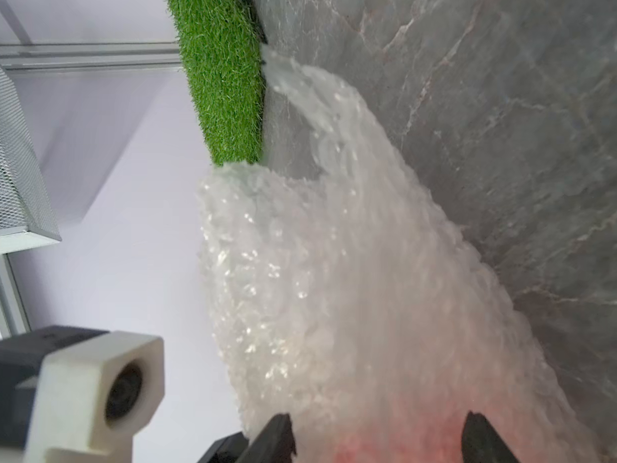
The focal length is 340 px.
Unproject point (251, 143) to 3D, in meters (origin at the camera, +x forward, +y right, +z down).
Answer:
(0.409, -0.060, -0.093)

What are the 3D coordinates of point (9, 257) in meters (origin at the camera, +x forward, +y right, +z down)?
(0.670, -0.485, 0.042)

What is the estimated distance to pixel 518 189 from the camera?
0.10 m

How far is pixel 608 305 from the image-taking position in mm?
78

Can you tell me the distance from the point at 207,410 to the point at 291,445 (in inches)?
26.63

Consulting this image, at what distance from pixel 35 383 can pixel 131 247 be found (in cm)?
62.3

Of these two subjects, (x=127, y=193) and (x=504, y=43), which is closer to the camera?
(x=504, y=43)

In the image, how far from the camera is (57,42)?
2.245 ft

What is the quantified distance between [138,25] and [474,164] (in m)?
0.73

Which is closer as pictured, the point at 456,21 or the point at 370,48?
the point at 456,21

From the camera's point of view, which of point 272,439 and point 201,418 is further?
point 201,418

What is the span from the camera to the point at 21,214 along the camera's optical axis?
55.8 centimetres

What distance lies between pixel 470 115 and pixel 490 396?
89mm

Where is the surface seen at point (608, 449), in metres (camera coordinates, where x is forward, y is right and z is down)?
(0.086, 0.092, 0.063)

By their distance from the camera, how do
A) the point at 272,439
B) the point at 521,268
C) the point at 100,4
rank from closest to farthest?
the point at 272,439, the point at 521,268, the point at 100,4

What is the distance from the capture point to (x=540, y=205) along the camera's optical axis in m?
0.09

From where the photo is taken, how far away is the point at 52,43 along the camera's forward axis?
68.4 cm

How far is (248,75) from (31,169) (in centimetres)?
46.5

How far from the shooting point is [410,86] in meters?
0.14

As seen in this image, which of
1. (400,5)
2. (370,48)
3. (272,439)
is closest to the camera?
(272,439)

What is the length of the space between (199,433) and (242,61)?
0.64m

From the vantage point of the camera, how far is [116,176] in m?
0.70

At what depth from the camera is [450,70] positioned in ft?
0.38
